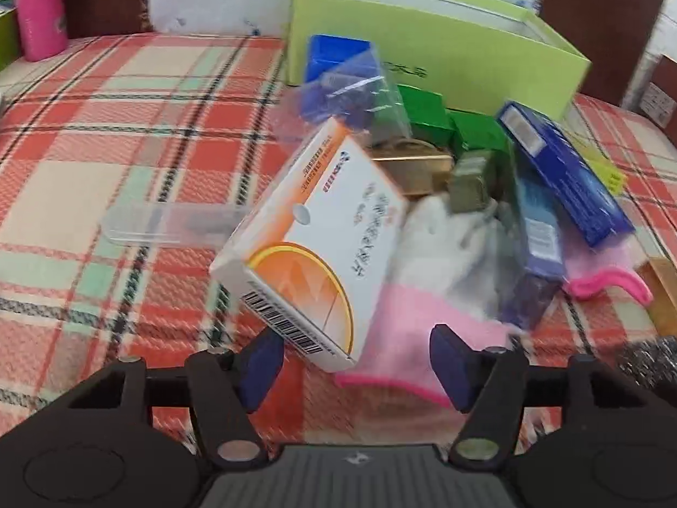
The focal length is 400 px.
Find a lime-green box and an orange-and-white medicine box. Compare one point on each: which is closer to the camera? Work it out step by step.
Lime-green box: pixel (472, 49), depth ≈ 31.4 cm
Orange-and-white medicine box: pixel (309, 255), depth ≈ 15.5 cm
Depths: 15.5 < 31.4
Closer: orange-and-white medicine box
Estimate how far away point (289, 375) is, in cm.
17.1
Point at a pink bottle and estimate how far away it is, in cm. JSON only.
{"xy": [41, 19], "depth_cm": 32.2}
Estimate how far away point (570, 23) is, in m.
0.439
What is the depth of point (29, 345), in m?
0.146
